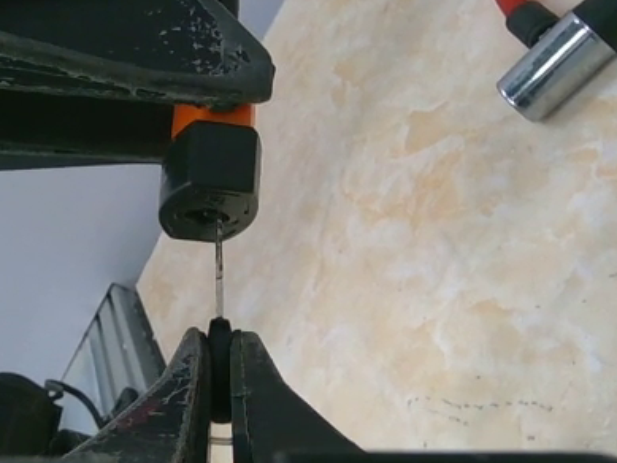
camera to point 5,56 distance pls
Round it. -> Close to 0.11 m.
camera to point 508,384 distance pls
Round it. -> Close to 0.24 m.
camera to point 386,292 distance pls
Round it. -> Close to 0.32 m.
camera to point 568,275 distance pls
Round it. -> Close to 0.24 m.
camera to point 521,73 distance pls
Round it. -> Close to 0.27 m.
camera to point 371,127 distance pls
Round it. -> Close to 0.39 m.
